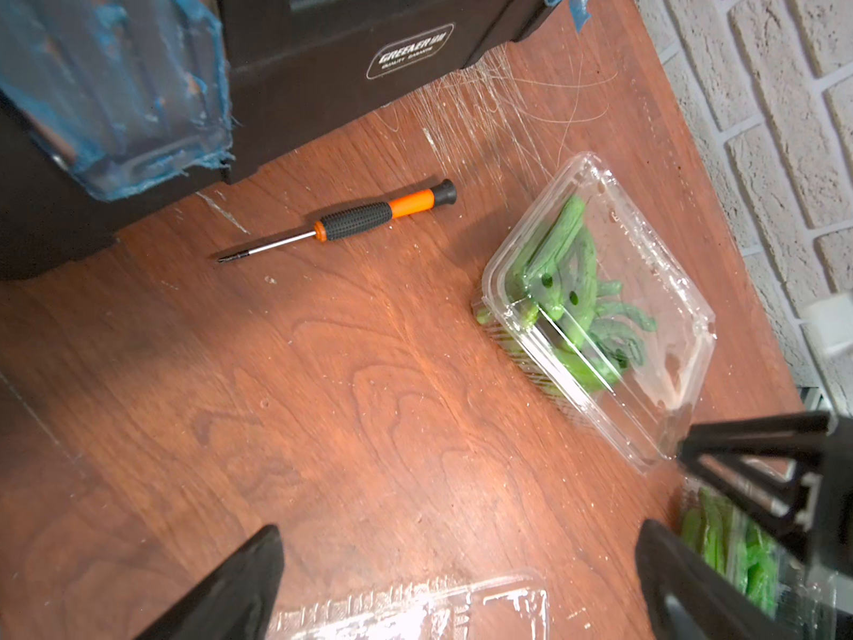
Which vertical way does the arm shift, in its camera's picture, to aim straight at the screwdriver at (340, 225)?
[A] down [B] up
[B] up
How far is the container at (600, 318) from the end effector fingertips?
[A] 0.129 metres [B] 0.207 metres [C] 0.333 metres
[B] 0.207 metres
From this vantage point, how far off is the screwdriver at (340, 225)?
[A] 0.141 metres [B] 0.295 metres [C] 0.204 metres
[C] 0.204 metres
To center the gripper on the screwdriver at (340, 225), go left or right?
[A] left [B] right
[A] left
